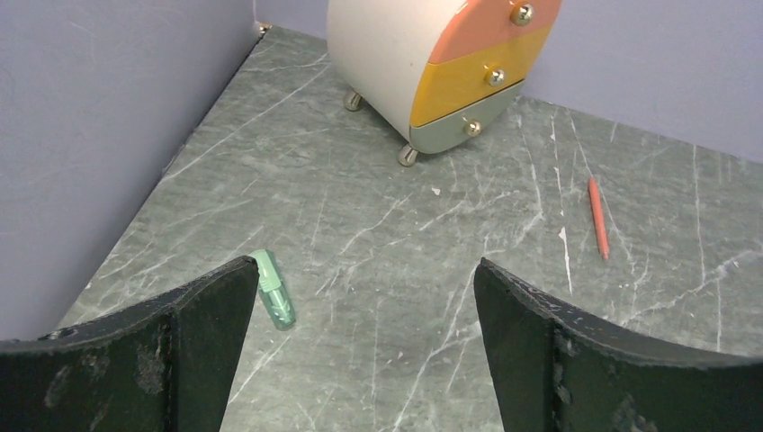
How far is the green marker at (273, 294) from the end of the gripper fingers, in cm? approx. 26.5 centimeters
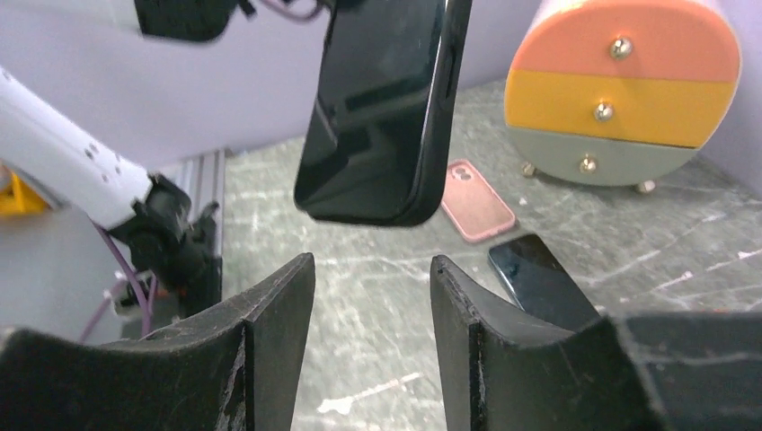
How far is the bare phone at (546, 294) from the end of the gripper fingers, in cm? approx. 35.6 centimeters
